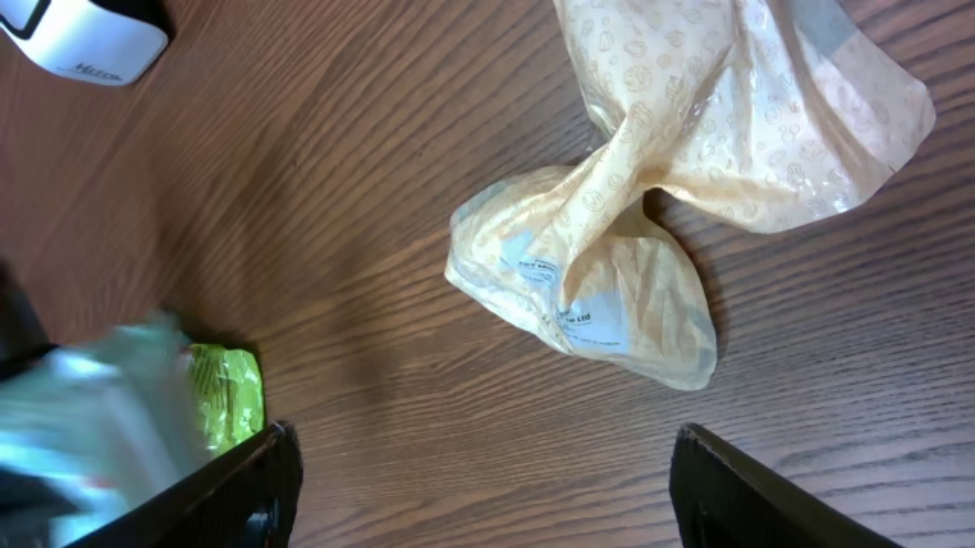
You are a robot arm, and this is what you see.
> Turn this picture upside down. Is the cream plastic packet at (759, 114) then on the right or left of the green packet at (224, 373)?
A. left
B. right
A
> To keep clear of the green packet at (224, 373), which way should the gripper head, right or left, from the camera's view?
A. left
B. right
B
> Sorting detections by x descending, would the cream plastic packet at (759, 114) come before or after an object sitting exactly at the image centre?
A. after
B. before
B
> Would a depth camera at this viewpoint give the cream plastic packet at (759, 114) a lesser depth reading than the green packet at (224, 373)?
A. yes
B. no
A
> Leaving out the nearer of the cream plastic packet at (759, 114) and the green packet at (224, 373) to the camera, is the cream plastic packet at (759, 114) the one left?
A. no
B. yes
A
